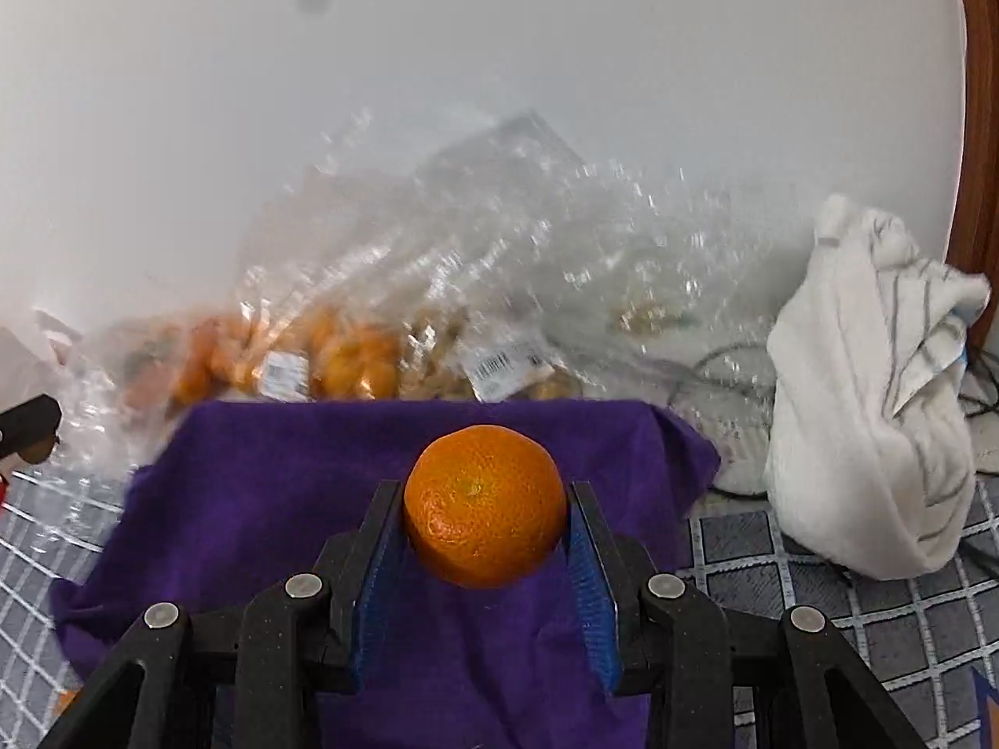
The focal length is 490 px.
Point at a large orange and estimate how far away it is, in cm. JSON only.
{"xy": [485, 497], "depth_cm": 10.4}
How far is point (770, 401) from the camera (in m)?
0.277
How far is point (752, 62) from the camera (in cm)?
26.6
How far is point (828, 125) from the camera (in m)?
0.279
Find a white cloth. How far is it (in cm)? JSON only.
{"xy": [869, 476], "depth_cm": 15.7}
